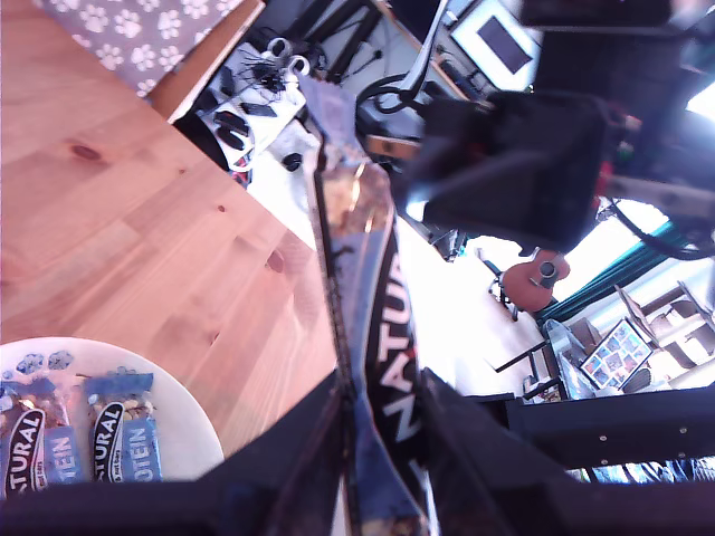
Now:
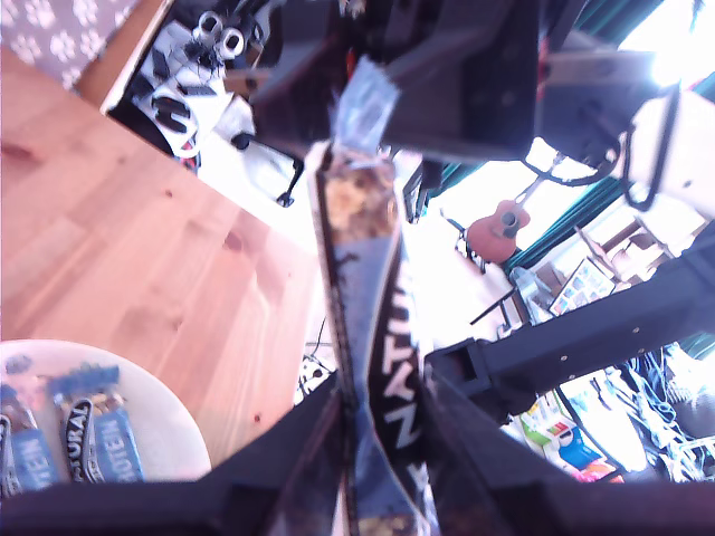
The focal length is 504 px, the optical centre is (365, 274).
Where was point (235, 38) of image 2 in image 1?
[301, 63]
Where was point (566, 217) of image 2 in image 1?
[607, 274]
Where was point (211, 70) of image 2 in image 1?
[274, 92]
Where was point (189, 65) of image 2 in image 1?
[254, 85]
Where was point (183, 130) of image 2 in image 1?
[240, 146]
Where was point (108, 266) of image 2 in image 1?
[156, 272]
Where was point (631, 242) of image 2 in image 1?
[673, 308]
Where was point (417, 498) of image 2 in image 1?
moved
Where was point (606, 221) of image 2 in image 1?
[648, 283]
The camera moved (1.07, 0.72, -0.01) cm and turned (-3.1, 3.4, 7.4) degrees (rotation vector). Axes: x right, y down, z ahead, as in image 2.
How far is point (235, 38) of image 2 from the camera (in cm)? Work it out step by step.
Match in image 1: (301, 63)
Lens distortion: small
Without the rotation = (301, 63) rotated by (3.1, -3.4, -7.4) degrees = (239, 40)
Parallax in x = 239 - 235 = 4 px, too small to triangulate
Estimated depth: about 177.5 cm
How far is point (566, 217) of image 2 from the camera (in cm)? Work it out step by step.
Match in image 1: (607, 274)
Lens distortion: small
Without the rotation = (607, 274) rotated by (3.1, -3.4, -7.4) degrees = (568, 219)
Parallax in x = 568 - 566 = 2 px, too small to triangulate
Estimated depth: about 253.3 cm
